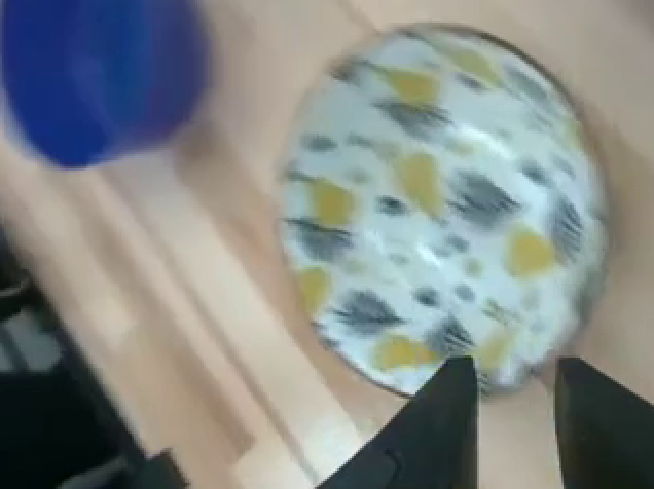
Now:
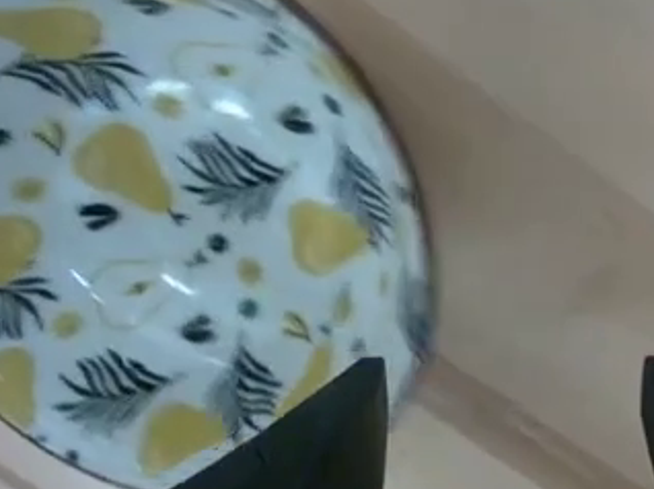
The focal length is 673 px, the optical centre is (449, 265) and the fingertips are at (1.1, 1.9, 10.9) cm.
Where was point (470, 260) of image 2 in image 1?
[633, 300]
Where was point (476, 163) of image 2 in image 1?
out of view
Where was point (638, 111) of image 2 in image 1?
out of view
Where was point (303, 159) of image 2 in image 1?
[533, 201]
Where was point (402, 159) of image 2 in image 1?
[606, 208]
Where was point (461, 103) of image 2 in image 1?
out of view
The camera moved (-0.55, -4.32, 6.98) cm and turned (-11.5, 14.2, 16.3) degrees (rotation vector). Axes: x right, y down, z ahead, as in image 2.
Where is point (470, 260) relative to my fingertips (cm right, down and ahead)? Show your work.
Same point in image 1: (633, 300)
Lens distortion: small
With the camera's turn undone = (633, 300) rotated by (11.5, -14.2, -16.3) degrees = (448, 138)
Disparity in y = 138 - 260 = -122 px
Pixels from centre = 138 - 265 = -127 px
Depth = (focal length * move down - pixels from centre * move ahead) / disparity = (673 * (-4.32) - (-127) * 6.98) / (-122) = (-2907.36 - (-886.46)) / (-122) = -2020.9 / (-122) = 16.6 cm
Right of the camera = (x - centre x) * depth / focal length = (470 - 449) * 16.6 / 673 = 0.5 cm
Down from the camera = (y - centre y) * depth / focal length = (260 - 265) * 16.6 / 673 = -0.1 cm
From the fingertips = (right, down, depth) - fingertips = (0.5, -0.1, 16.6) - (1.1, 1.9, 10.9) = (-0.6, -2.0, 5.7) cm
Between the fingers? no
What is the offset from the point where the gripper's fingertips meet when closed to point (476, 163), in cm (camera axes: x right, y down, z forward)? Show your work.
Same point in image 1: out of view, so can't triangulate
Depth by eye ≈ 15.5 cm
Right of the camera = (x - centre x) * depth / focal length = (476 - 449) * 15.5 / 673 = 0.6 cm
Down from the camera = (y - centre y) * depth / focal length = (163 - 265) * 15.5 / 673 = -2.3 cm
From the fingertips = (right, down, depth) - fingertips = (0.6, -2.3, 15.5) - (1.1, 1.9, 10.9) = (-0.5, -4.2, 4.6) cm
Between the fingers? no
